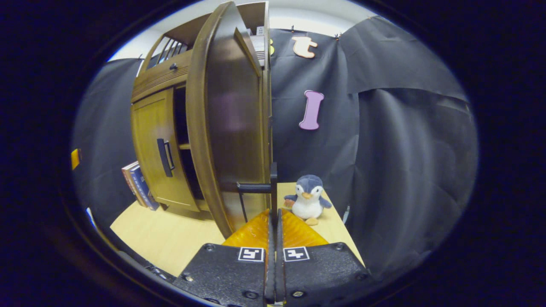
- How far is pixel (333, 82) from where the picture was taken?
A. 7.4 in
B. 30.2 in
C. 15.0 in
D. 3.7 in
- B
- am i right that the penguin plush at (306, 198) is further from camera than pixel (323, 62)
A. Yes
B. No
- B
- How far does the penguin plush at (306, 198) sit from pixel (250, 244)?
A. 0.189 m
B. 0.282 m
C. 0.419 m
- C
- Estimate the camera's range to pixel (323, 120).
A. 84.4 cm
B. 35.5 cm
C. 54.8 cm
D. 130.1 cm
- A
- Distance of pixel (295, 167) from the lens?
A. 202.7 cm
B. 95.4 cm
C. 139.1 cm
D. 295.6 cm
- B
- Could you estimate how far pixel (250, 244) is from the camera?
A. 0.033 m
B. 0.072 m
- B
